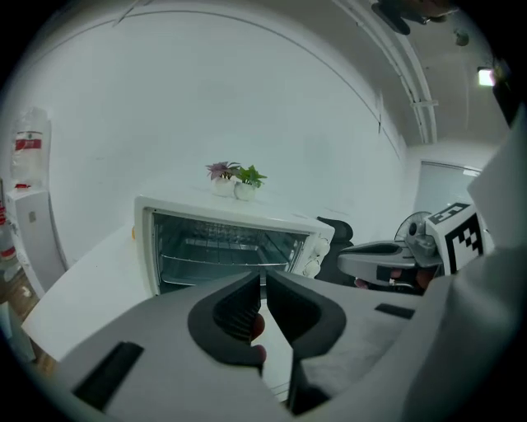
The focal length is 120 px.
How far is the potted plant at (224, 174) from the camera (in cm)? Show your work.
Real size: about 8.2 cm
Opposite edges: (222, 161), (229, 195)
Size in the image = sqrt((229 - 222)^2 + (195 - 161)^2) = 35 px
Distance from the camera = focal length * real size / size in the image = 120 * 8.2 / 35 = 28.1 cm
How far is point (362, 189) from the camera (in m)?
0.958
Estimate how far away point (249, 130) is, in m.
0.542
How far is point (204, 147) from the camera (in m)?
0.495
